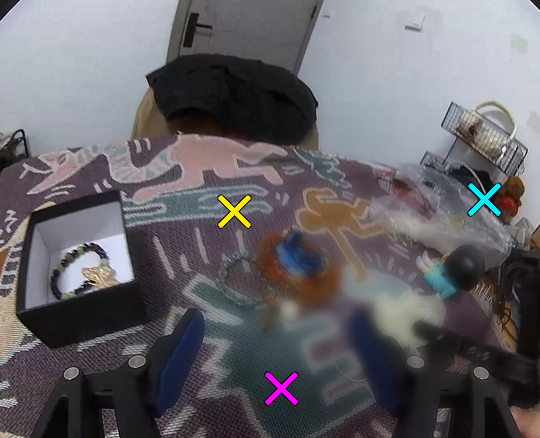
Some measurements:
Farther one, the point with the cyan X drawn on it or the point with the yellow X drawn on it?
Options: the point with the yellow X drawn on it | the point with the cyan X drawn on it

the point with the cyan X drawn on it

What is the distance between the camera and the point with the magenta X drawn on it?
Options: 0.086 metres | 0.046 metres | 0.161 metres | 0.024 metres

0.161 metres

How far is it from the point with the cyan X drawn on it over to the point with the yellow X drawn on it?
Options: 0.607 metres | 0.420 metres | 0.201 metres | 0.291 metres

0.607 metres

